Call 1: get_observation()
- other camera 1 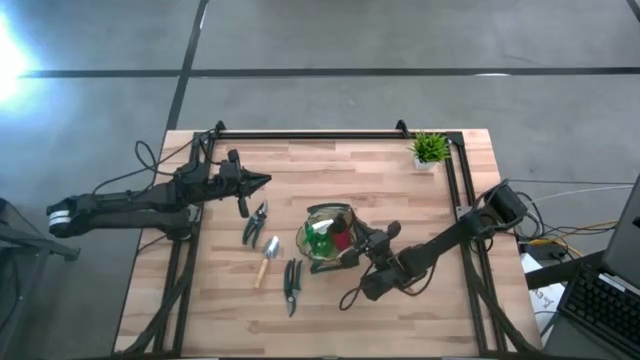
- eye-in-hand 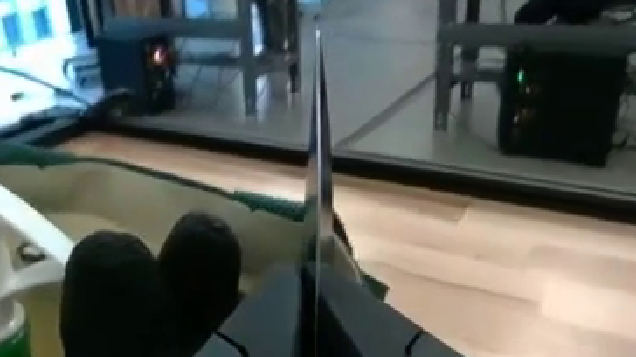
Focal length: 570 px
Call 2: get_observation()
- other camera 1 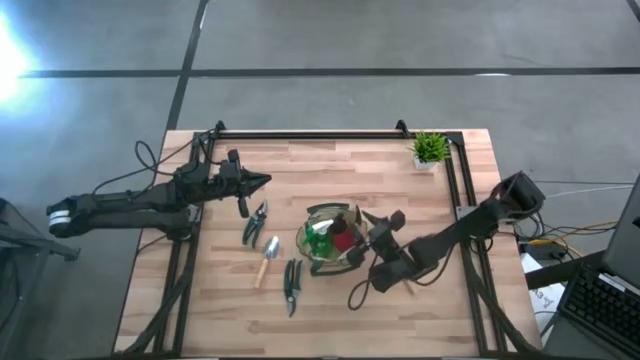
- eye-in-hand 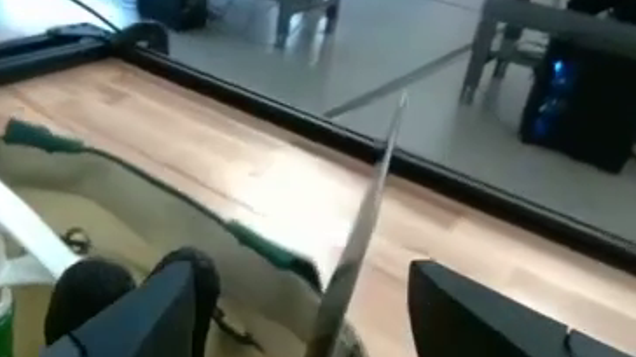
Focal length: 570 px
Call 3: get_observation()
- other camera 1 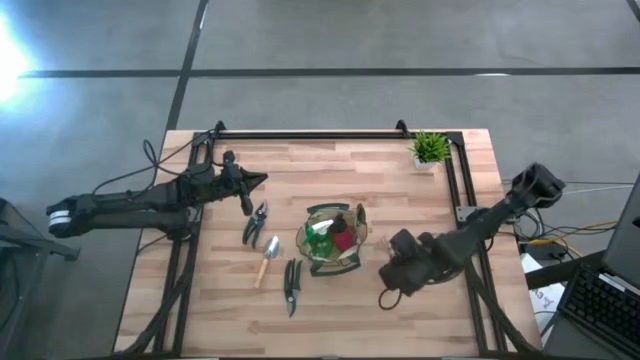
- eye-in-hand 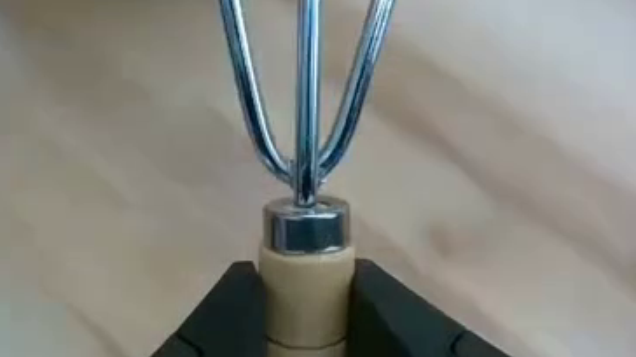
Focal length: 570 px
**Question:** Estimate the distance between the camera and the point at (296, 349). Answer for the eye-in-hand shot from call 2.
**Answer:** 16.1 cm

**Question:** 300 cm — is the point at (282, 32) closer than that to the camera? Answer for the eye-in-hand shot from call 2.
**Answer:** nope

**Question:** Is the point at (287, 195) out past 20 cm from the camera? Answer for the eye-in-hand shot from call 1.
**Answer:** yep

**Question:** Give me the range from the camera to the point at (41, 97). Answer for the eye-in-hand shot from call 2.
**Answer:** 55.1 cm

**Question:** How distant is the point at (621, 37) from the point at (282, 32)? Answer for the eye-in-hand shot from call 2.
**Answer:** 183.6 cm

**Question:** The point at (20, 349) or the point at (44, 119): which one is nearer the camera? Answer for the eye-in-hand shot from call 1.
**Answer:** the point at (20, 349)

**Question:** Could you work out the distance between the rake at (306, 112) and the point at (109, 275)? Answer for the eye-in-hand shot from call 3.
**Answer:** 12.6 cm

